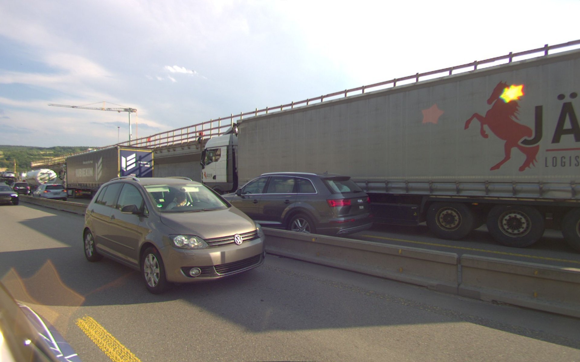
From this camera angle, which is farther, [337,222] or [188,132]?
[188,132]

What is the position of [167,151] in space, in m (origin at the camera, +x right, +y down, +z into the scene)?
(-11.65, -2.76, 29.72)

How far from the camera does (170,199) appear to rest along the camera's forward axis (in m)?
6.41

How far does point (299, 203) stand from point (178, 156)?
80.0 ft

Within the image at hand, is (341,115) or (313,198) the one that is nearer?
(313,198)

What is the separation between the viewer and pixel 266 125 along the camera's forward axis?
11500 millimetres

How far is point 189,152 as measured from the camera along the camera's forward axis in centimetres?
2728

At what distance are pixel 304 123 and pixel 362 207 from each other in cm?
510

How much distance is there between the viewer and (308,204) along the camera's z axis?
21.6 feet

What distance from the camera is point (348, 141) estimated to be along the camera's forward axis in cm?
919

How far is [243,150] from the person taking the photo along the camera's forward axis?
12.4 metres

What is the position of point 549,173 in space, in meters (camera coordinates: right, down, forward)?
(5.39, -0.12, 6.16)

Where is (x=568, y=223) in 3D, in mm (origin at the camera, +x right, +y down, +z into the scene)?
(5902, 871, 6282)

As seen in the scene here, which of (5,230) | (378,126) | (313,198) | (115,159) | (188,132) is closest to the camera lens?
(313,198)

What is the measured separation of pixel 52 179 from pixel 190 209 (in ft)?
158

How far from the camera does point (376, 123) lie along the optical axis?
8575mm

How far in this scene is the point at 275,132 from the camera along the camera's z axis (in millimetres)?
11201

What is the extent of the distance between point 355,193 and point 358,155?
310 cm

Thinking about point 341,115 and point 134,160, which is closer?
point 341,115

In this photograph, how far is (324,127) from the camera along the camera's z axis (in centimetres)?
976

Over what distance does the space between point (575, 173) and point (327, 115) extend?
606 cm

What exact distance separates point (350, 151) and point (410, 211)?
7.94 feet

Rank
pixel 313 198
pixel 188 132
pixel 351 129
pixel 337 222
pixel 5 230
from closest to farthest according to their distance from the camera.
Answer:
1. pixel 337 222
2. pixel 313 198
3. pixel 351 129
4. pixel 5 230
5. pixel 188 132
